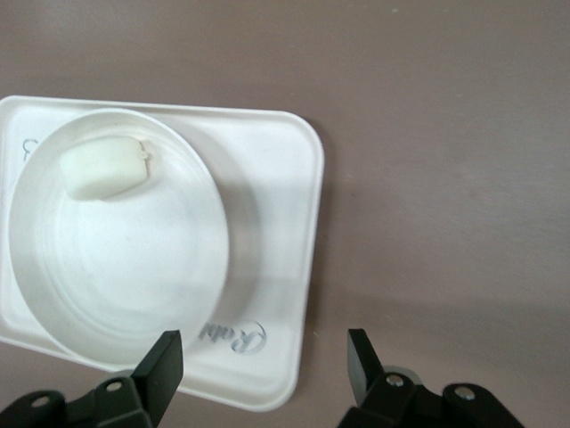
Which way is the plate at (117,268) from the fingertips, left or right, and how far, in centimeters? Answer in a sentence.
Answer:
To line the gripper up with the plate at (117,268), it needs to move 13.1 cm left.
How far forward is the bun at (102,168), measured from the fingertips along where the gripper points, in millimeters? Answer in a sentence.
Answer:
Depth-wise, along the approach, the bun at (102,168) lies in front of the fingers by 94 mm.
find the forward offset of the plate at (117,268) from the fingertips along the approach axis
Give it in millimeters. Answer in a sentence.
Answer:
The approach-axis offset between the TCP and the plate at (117,268) is 127 mm.
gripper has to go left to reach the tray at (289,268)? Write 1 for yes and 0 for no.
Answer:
0
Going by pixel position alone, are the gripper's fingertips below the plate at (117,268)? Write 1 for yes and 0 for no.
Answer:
1.
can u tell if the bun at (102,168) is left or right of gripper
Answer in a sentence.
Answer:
From the hand's current position, the bun at (102,168) is to the left.
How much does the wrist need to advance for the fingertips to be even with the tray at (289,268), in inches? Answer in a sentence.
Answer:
For the fingertips to be even with the tray at (289,268), the arm must advance 3.6 in.
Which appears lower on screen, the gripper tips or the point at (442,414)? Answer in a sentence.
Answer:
The point at (442,414) is lower in the image.
